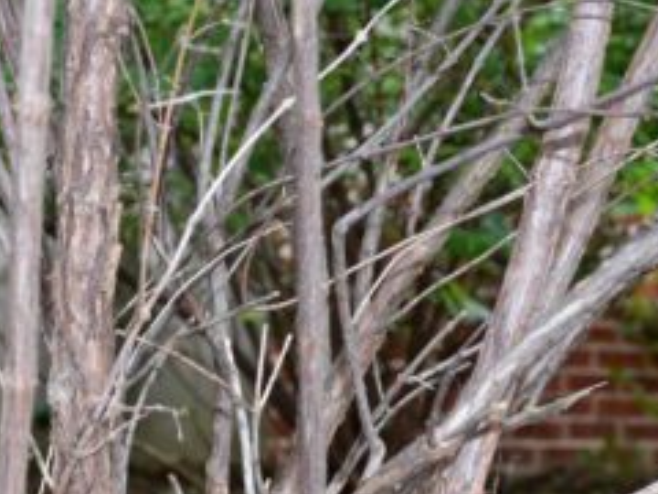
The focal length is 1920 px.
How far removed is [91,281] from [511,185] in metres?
2.31

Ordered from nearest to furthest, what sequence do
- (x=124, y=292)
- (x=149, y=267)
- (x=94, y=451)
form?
(x=94, y=451) → (x=149, y=267) → (x=124, y=292)

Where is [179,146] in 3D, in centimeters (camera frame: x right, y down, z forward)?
(-30, -20, 386)

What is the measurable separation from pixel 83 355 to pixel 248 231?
1.14 ft

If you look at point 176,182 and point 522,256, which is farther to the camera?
point 176,182

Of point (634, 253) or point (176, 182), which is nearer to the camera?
point (634, 253)

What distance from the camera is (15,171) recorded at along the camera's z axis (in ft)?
5.13

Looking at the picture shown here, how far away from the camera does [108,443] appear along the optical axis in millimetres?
1901

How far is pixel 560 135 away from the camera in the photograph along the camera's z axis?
84.6 inches

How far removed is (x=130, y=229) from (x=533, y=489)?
2.91m

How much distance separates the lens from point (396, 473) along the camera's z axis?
2.06m

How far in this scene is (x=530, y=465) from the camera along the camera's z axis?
7921mm

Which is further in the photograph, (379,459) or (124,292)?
(124,292)

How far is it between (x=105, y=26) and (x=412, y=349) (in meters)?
3.32

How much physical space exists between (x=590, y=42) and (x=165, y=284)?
22.3 inches

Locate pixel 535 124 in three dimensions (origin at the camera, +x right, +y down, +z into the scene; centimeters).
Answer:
(22, -13, 209)

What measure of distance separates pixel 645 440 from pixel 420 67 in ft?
19.9

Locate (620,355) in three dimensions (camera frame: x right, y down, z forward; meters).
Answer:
(1.21, 0.45, 8.10)

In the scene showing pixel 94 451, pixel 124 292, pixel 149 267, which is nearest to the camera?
pixel 94 451

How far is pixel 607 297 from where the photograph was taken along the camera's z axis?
81.3 inches

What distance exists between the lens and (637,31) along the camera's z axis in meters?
4.43

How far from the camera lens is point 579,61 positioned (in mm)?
2180

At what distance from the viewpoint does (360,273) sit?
2.36 meters
